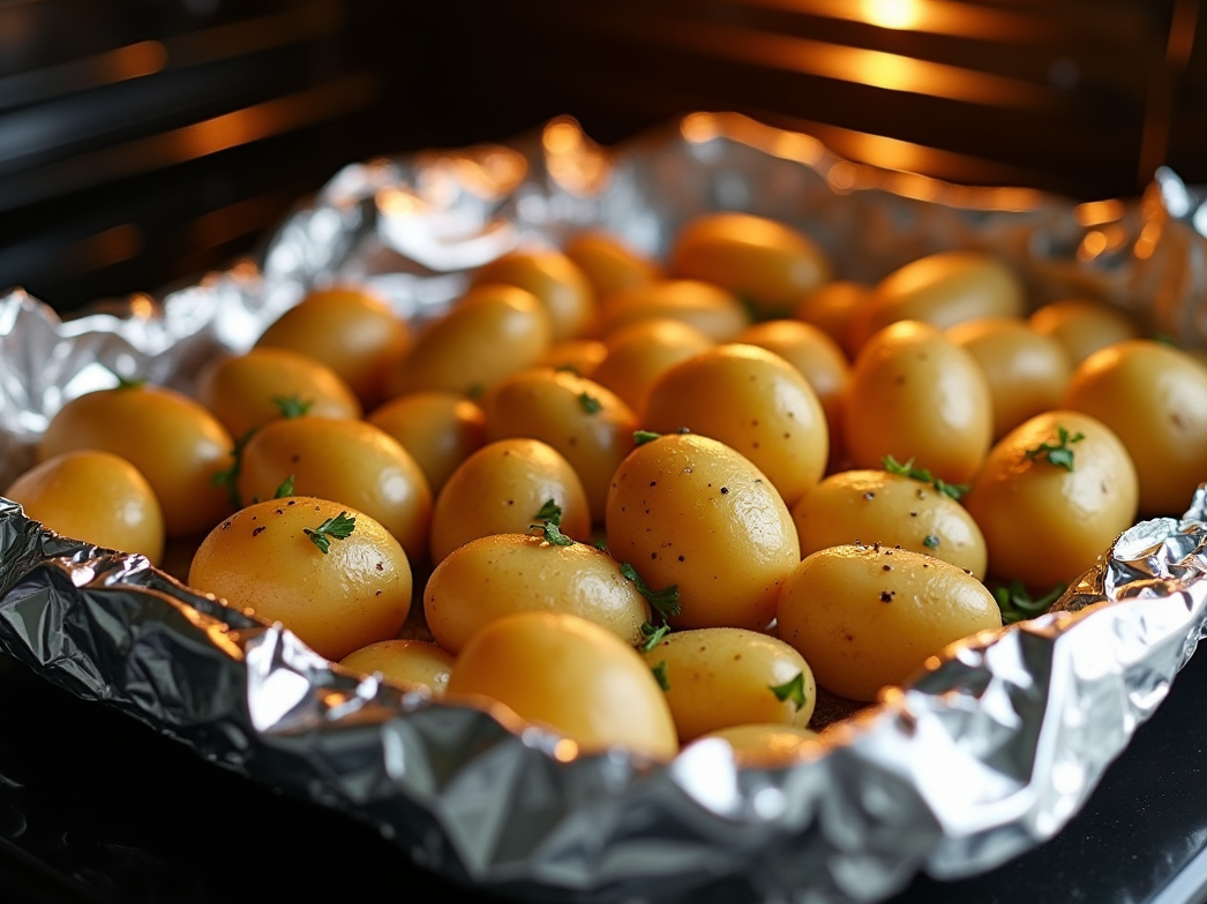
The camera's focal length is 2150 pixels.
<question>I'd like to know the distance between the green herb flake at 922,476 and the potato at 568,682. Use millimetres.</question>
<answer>154mm</answer>
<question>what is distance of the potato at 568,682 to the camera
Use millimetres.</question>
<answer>472mm</answer>
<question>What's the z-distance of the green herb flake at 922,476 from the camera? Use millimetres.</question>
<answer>586mm</answer>
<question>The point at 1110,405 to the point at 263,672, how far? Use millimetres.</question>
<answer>271mm</answer>
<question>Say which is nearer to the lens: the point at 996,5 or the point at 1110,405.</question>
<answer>the point at 1110,405</answer>
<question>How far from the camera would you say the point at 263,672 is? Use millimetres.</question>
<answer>484mm</answer>
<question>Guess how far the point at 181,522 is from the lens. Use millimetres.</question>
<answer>623mm</answer>
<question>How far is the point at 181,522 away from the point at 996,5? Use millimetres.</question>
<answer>338mm</answer>
